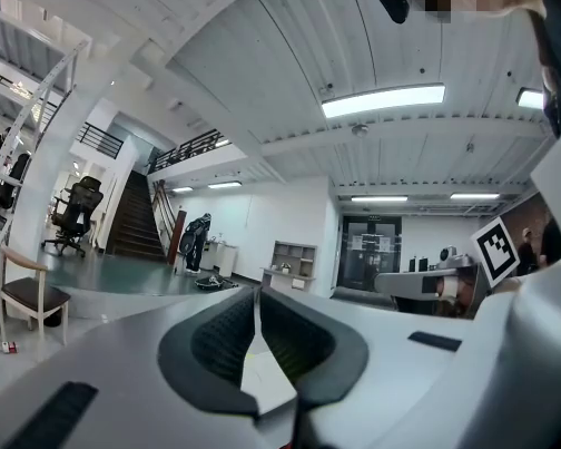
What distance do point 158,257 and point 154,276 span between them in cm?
131.1

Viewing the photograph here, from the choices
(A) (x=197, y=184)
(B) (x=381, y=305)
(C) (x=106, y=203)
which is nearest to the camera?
(C) (x=106, y=203)

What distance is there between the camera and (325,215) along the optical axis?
3.376 metres

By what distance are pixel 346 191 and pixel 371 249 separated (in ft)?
7.568

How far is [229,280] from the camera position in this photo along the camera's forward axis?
3.580m

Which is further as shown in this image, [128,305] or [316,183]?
[316,183]

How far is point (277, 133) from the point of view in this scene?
2.471m

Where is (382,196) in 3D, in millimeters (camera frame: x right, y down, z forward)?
(2193, -551, 3369)

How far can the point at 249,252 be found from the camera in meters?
3.902

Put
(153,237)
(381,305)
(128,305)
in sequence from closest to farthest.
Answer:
(128,305) → (153,237) → (381,305)

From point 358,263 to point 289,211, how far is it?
10.340 ft

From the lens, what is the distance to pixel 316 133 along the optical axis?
232.6 cm

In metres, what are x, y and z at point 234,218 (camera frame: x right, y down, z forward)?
(-1.221, -0.138, 4.335)

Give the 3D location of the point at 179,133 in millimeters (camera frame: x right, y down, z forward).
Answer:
(-4458, -4084, 6012)

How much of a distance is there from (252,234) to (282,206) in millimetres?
984

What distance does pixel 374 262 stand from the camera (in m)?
5.027

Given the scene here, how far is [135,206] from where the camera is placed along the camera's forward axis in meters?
3.551

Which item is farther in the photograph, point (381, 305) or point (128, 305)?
point (381, 305)

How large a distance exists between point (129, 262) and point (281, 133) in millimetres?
3414

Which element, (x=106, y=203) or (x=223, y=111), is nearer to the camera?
(x=223, y=111)

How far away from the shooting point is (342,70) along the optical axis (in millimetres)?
1308

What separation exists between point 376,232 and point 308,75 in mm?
5008

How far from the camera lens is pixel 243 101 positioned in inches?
73.65
